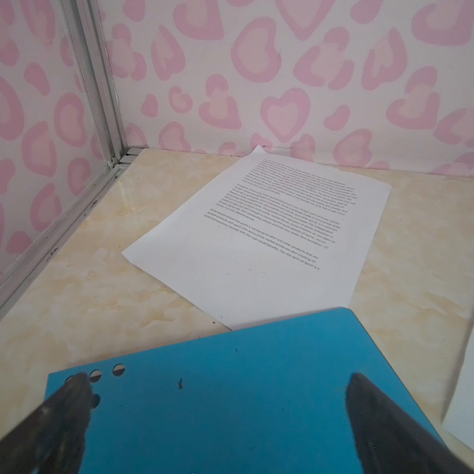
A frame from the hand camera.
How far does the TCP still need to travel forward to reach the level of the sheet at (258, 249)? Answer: 0.183 m.
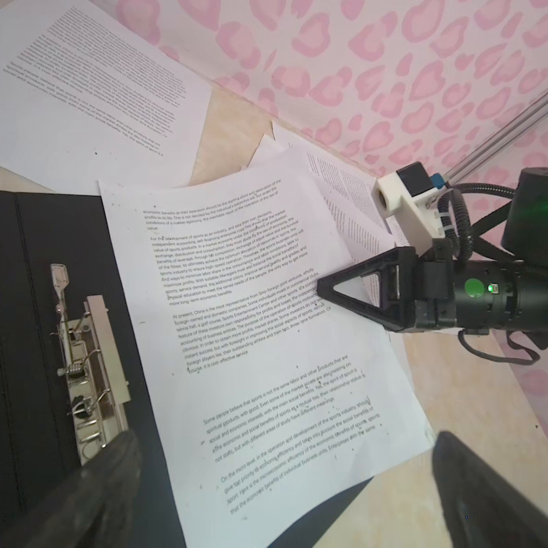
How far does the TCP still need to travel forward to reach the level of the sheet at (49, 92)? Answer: 0.269 m.
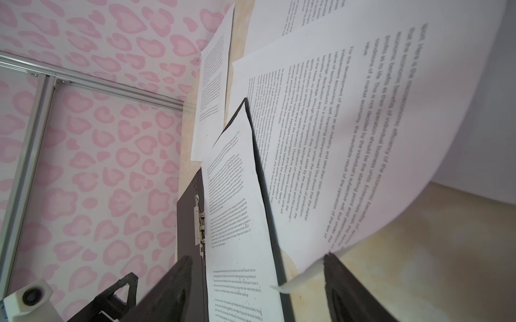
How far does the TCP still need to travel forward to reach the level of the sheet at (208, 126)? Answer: 0.349 m.
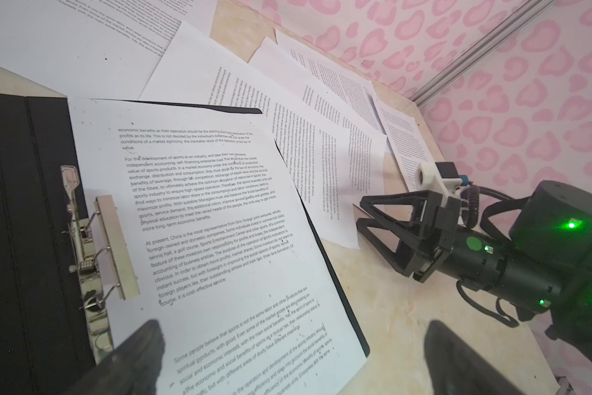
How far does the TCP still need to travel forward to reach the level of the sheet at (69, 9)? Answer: 0.252 m.
